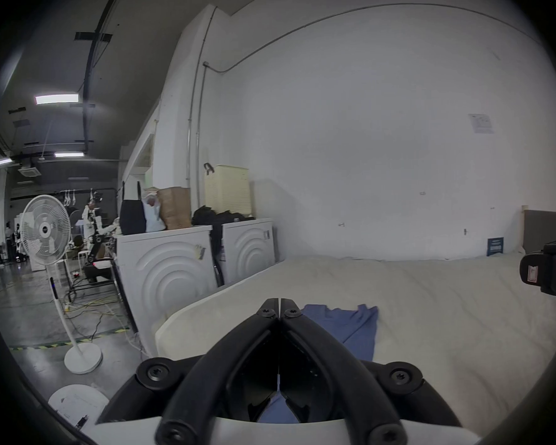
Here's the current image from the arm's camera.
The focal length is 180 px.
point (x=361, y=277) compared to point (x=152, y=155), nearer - Point (x=361, y=277).
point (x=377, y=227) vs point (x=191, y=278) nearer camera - Point (x=191, y=278).
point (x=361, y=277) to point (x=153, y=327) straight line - 1.024 m.
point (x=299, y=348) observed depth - 0.067 m.
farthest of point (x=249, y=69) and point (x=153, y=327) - Point (x=249, y=69).
